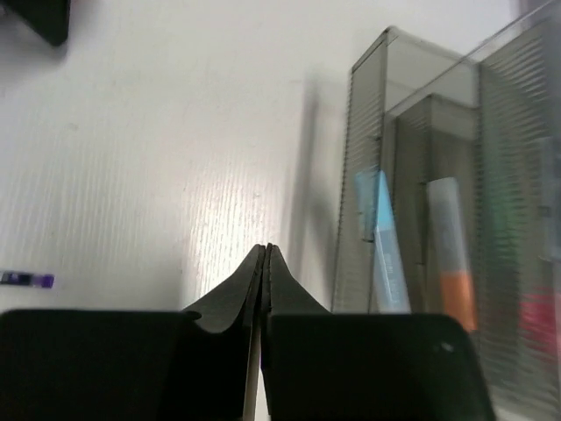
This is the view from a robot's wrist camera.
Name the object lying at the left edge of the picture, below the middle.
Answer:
a dark, purple-tipped pen-like object
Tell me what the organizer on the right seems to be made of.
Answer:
metal mesh
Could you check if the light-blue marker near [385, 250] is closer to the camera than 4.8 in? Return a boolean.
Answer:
False
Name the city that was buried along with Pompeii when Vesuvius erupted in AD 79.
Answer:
Herculaneum was also buried by the eruption of Vesuvius in AD 79.
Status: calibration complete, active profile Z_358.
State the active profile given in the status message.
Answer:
The active profile is Z_358.
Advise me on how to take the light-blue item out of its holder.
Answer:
Grip it gently near its upper end and lift it straight out without snagging the sides.
